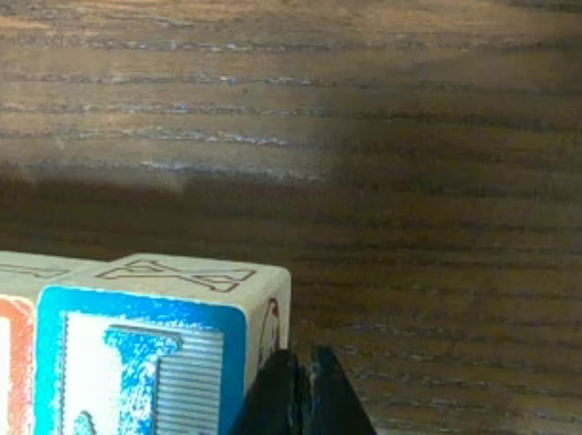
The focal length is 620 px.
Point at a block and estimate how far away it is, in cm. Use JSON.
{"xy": [162, 327], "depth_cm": 8.0}
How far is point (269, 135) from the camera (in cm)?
10.8
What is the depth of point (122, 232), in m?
0.113
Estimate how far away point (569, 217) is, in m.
0.098
